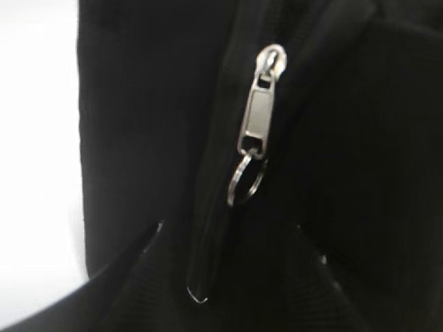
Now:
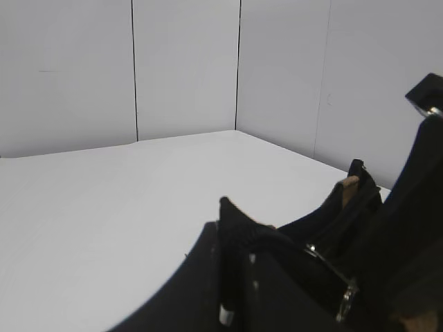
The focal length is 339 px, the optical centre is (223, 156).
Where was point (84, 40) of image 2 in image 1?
out of view
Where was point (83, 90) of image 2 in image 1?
out of view
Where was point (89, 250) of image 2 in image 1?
out of view
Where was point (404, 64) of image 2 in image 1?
out of view
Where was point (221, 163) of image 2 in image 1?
out of view
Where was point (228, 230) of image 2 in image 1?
on the gripper
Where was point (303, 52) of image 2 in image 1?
out of view
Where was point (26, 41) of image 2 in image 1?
out of view
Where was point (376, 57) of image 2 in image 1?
out of view
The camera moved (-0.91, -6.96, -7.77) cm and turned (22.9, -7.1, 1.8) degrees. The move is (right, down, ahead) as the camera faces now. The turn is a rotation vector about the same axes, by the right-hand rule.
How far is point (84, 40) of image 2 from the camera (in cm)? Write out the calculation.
Match in image 1: out of view, so can't triangulate
Estimated depth ≈ 74.4 cm
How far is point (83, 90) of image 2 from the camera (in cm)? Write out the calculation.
Match in image 1: out of view, so can't triangulate
Estimated depth ≈ 77.3 cm
